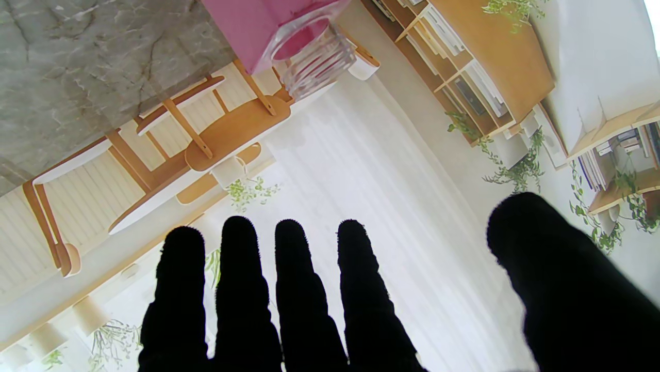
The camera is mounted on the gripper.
At what distance from the camera does the spot at pixel <57, 15> appear (cm)? Roughly is fine. Don't use digits.
Answer: eighteen centimetres
the depth at the spot at pixel <193, 143> (cm)? Roughly is fine. Don't use digits.
Answer: forty-three centimetres
depth from camera for the spot at pixel <425, 350>
In cm, please. Roughly is fine. Don't use digits.
Answer: forty-four centimetres
What's the depth to the spot at pixel <611, 93> (cm)? Roughly is fine. Don't use digits.
Answer: sixty-five centimetres
quick check: the spot at pixel <547, 15> or the spot at pixel <133, 206> closer to cam?
Answer: the spot at pixel <133, 206>
So how far is the spot at pixel <485, 188> from the spot at pixel <193, 143> (cm)? Roughly is fine. Don't use digits.
Answer: forty-nine centimetres
